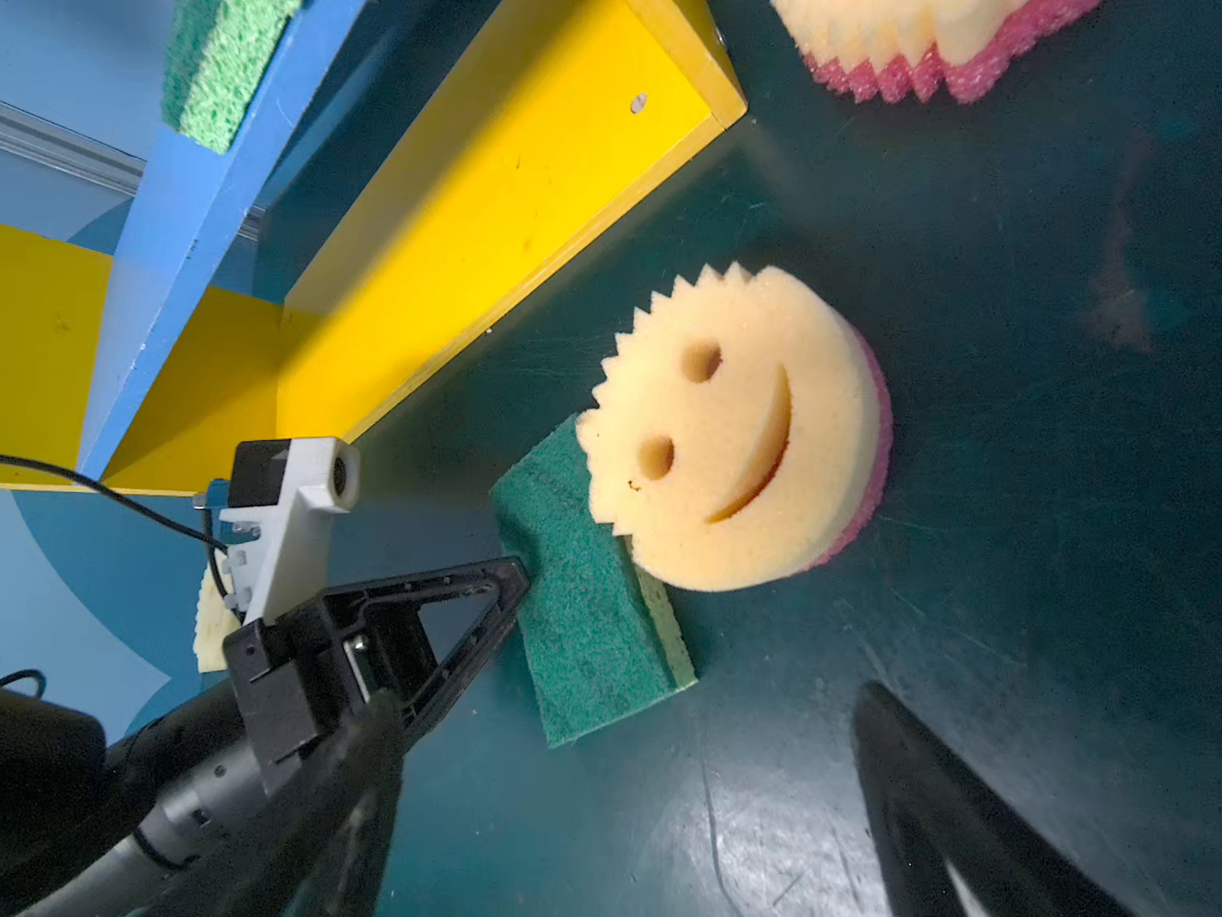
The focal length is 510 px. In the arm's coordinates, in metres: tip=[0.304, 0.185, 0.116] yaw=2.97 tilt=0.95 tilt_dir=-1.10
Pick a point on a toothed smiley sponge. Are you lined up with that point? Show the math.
Toothed smiley sponge: at (737, 428)
Where the gripper would land if lowered vertically: (814, 638)
Gap right in the image ≈ -0.004 m
Gap up in the image ≈ 0.062 m
Image right, in the arm's axes = (cos(yaw), sin(yaw)) = (cos(2.97), sin(2.97)) = (-0.985, 0.171)
Image up, in the arm's axes = (-sin(yaw), cos(yaw)) = (-0.171, -0.985)
Move = gap right · image right + gap up · image up = -0.004 · (-0.985, 0.171) + 0.062 · (-0.171, -0.985) = (-0.007, -0.062) m
Goal = tip + move = (0.304, 0.185) + (-0.007, -0.062) = (0.297, 0.123) m
Length of the move = √((-0.007)² + (-0.062)²) = 0.062 m
Lined up (within 0.02 m)? 0.062 ≥ 0.02, so no
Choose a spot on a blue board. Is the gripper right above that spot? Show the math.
Blue board: at (197, 212)
Where the gripper would land if lowered vertically: (814, 638)
Gap right in the image ≈ -0.201 m
Gap up in the image ≈ 0.162 m
Image right, in the arm's axes = (cos(yaw), sin(yaw)) = (cos(2.97), sin(2.97)) = (-0.985, 0.171)
Image up, in the arm's axes = (-sin(yaw), cos(yaw)) = (-0.171, -0.985)
Move = gap right · image right + gap up · image up = -0.201 · (-0.985, 0.171) + 0.162 · (-0.171, -0.985) = (0.170, -0.194) m
Goal = tip + move = (0.304, 0.185) + (0.170, -0.194) = (0.474, -0.009) m
Length of the move = √(0.170² + (-0.194)²) = 0.258 m
Lined up (within 0.02 m)? 0.258 ≥ 0.02, so no
